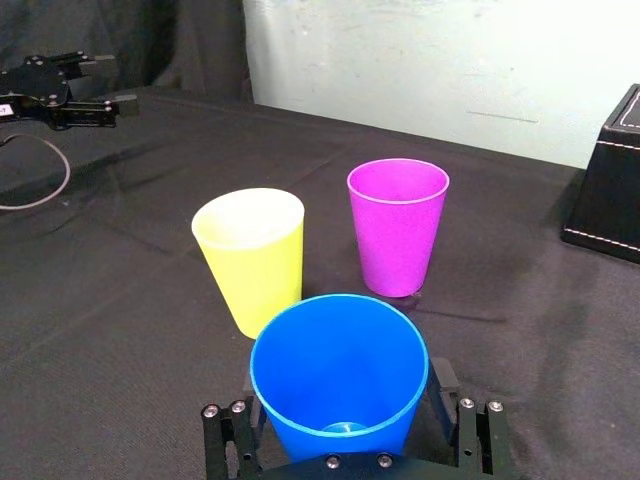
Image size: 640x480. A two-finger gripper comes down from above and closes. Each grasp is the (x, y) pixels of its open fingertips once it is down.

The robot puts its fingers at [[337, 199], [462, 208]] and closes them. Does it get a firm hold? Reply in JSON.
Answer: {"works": true}

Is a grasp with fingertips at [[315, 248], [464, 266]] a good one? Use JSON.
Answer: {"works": false, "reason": "slips"}

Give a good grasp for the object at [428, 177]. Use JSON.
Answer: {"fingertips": [[333, 214], [460, 219]]}

